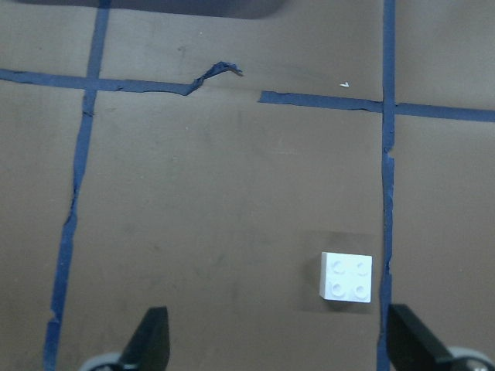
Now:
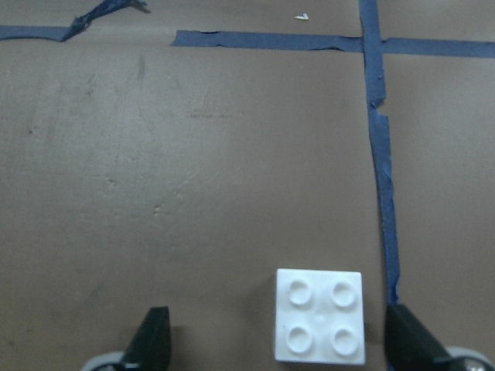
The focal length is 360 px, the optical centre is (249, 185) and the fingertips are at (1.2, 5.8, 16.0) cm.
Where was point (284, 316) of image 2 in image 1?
[330, 277]
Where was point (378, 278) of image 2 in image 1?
[379, 258]
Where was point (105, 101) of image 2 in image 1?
[217, 140]
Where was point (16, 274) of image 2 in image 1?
[174, 248]
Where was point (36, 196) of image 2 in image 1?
[182, 201]
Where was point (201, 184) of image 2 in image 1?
[280, 197]
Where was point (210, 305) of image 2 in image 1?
[284, 269]
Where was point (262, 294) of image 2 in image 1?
[313, 263]
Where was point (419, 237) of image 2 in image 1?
[405, 235]
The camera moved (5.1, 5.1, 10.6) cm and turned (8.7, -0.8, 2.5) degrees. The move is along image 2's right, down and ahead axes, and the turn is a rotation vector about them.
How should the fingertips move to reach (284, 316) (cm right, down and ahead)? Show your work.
Same point in image 1: (330, 277)
Lens distortion: small
Corrected for the turn = (330, 277) rotated by (-8.7, 0.8, -2.5) degrees = (345, 334)
Disparity in x = 345 − 284 = 61 px
Pixels from centre = 345 − 249 = 96 px
Depth = (focal length × move right − pixels from centre × move ahead) / disparity = (360 × 5.1 − 96 × 10.6) / 61 = (1836 − 1017.6) / 61 = 818.4 / 61 = 13.4 cm
Right of the camera = (x − centre x) × depth / focal length = (284 − 249) × 13.4 / 360 = 1.3 cm
Down from the camera = (y − centre y) × depth / focal length = (316 − 185) × 13.4 / 360 = 4.9 cm
From the fingertips = (right, down, depth) − fingertips = (1.3, 4.9, 13.4) − (1.2, 5.8, 16.0) = (0.1, -0.9, -2.6) cm
Would closing now pinch that exact spot? maybe
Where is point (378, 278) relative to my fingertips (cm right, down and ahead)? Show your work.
Same point in image 1: (379, 258)
Lens distortion: small
Corrected for the turn = (379, 258) rotated by (-8.7, 0.8, -2.5) degrees = (395, 311)
Disparity in y = 311 − 278 = 33 px
Pixels from centre = 311 − 185 = 126 px
Depth = (focal length × move down − pixels from centre × move ahead) / disparity = (360 × 5.1 − 126 × 10.6) / 33 = (1836 − 1335.6) / 33 = 500.4 / 33 = 15.2 cm
Right of the camera = (x − centre x) × depth / focal length = (378 − 249) × 15.2 / 360 = 5.4 cm
Down from the camera = (y − centre y) × depth / focal length = (278 − 185) × 15.2 / 360 = 3.9 cm
From the fingertips = (right, down, depth) − fingertips = (5.4, 3.9, 15.2) − (1.2, 5.8, 16.0) = (4.2, -1.9, -0.8) cm
Would closing now pinch that exact spot? no
